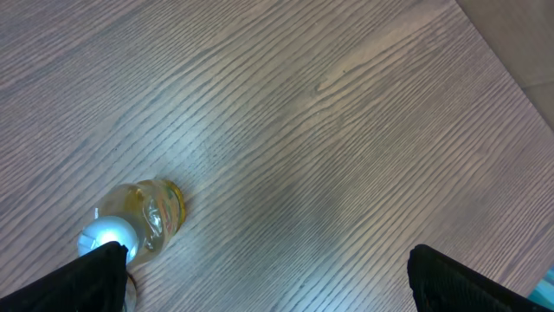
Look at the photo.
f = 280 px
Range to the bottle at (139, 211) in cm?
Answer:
20.6cm
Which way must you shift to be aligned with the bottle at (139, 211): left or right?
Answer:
left
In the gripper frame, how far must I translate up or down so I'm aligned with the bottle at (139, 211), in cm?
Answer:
5.2cm down
